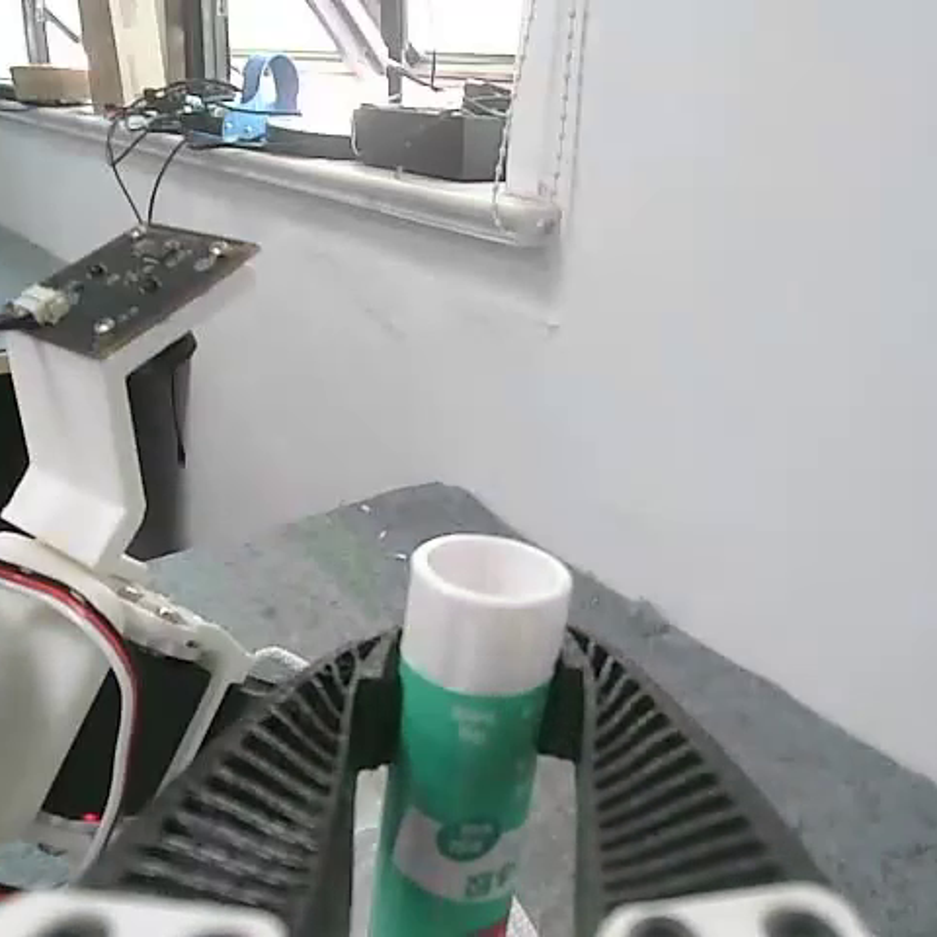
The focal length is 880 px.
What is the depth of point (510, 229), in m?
0.616
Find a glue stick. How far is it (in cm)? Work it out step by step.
Location: (469, 742)
Edges: (399, 732), (539, 748)
Span in the image = √((539 − 399)² + (748 − 732)²) = 141 px
Actual span ≈ 1.8 cm
Distance = focal length × actual span ÷ span in the image = 880 × 1.8 ÷ 141 = 11.2 cm
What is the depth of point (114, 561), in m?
0.164
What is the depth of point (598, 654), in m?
0.119
